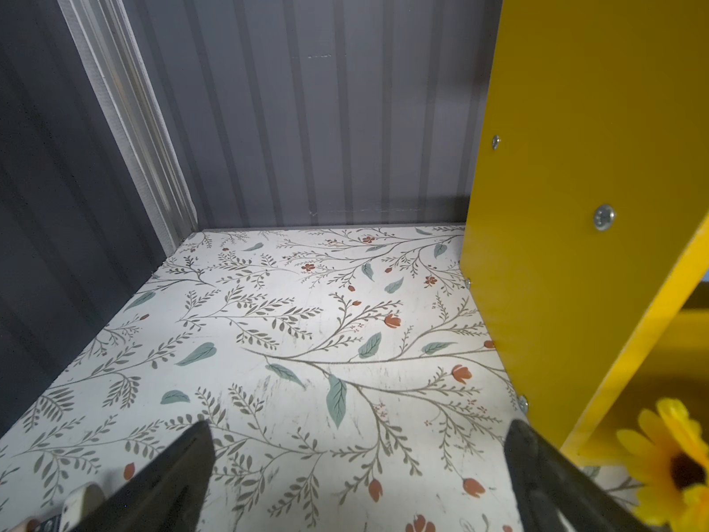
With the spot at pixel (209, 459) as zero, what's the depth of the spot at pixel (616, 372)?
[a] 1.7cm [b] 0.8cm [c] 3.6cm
c
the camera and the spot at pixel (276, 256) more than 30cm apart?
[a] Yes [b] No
a
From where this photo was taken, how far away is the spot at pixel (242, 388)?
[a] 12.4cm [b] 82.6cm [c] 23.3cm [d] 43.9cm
c
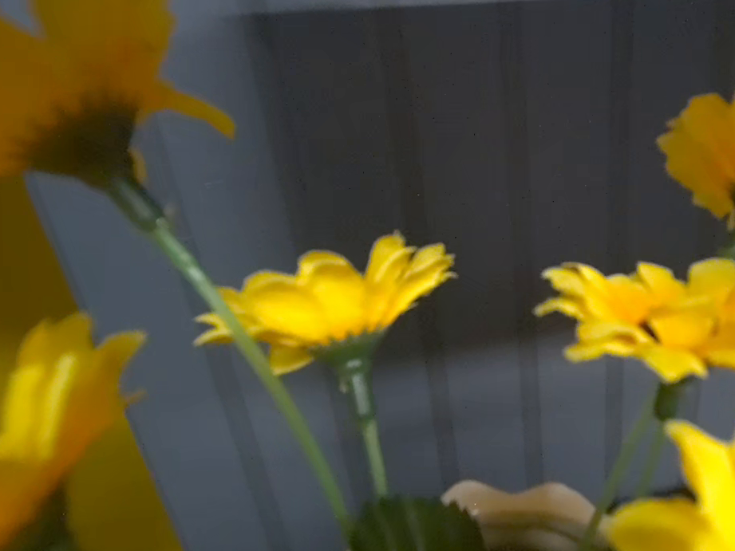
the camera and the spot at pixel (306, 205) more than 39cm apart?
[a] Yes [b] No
b
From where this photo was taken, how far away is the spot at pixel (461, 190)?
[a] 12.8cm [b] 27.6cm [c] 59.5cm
b
